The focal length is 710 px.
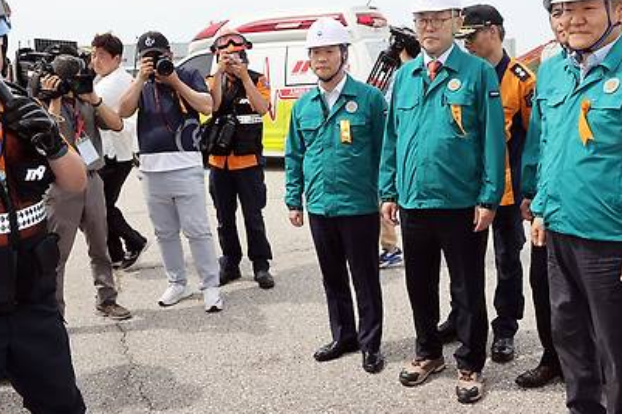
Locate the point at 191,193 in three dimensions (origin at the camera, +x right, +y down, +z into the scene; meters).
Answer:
(-0.91, -0.10, 5.53)

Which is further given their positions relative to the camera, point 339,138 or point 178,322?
point 178,322

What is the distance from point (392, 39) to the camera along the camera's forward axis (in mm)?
5895

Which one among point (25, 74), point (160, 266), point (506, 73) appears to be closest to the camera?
point (506, 73)

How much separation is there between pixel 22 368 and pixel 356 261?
85.3 inches

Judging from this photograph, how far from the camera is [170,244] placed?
575 cm

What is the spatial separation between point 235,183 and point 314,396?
2565 mm

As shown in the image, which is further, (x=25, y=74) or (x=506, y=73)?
(x=25, y=74)

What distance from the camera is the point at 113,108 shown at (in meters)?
5.63

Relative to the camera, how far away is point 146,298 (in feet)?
19.9

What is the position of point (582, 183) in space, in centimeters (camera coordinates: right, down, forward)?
(115, -10, 293)

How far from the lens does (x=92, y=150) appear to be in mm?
3691

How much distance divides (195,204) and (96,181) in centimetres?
73

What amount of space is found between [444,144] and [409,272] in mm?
817

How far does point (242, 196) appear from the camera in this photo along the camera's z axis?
20.3 feet

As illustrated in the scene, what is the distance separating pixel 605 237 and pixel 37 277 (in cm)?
223

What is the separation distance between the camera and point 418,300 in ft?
13.6

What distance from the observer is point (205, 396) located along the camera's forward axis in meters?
4.18

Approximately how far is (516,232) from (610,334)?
1669 mm

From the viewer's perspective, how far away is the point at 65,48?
16.4ft

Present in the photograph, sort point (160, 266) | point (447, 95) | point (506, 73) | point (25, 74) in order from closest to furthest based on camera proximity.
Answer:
1. point (447, 95)
2. point (506, 73)
3. point (25, 74)
4. point (160, 266)

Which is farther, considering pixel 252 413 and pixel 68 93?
pixel 68 93

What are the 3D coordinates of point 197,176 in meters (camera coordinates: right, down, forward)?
(-0.87, -0.24, 5.58)
